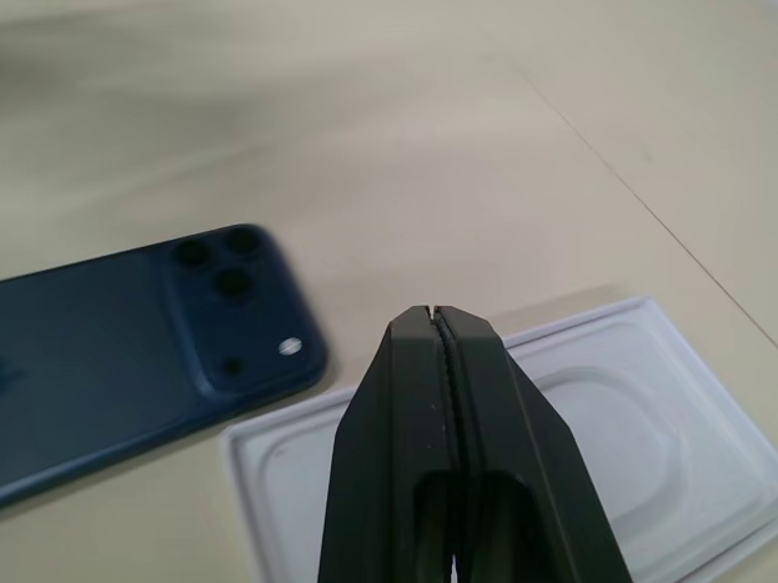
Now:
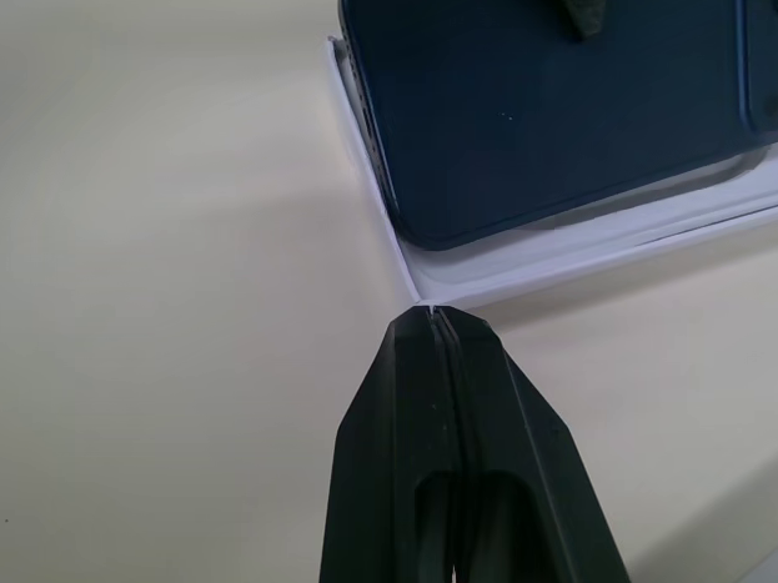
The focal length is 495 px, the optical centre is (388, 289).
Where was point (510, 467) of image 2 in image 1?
on the gripper
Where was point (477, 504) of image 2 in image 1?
on the gripper
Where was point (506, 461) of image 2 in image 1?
on the gripper
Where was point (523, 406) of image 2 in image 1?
on the gripper
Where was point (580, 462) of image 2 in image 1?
on the gripper
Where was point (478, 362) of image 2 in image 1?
on the gripper
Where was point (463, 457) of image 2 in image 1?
on the gripper
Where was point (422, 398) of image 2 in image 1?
on the gripper
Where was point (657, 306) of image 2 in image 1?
out of view
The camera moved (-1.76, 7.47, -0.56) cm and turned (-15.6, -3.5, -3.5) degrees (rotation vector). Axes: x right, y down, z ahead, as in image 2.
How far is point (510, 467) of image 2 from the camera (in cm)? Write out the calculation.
Same point in image 1: it moves with the camera, so can't triangulate
Estimated depth ≈ 5.8 cm
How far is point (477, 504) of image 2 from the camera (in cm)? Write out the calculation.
Same point in image 1: it moves with the camera, so can't triangulate
Estimated depth ≈ 6.0 cm
